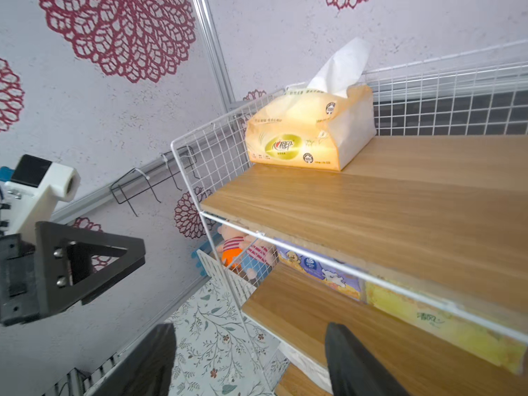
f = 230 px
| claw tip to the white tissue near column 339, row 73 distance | 26.3 cm |
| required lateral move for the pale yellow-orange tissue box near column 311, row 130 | right |
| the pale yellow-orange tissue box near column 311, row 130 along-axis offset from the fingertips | 18.5 cm |
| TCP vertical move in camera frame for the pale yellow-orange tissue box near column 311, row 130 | up |
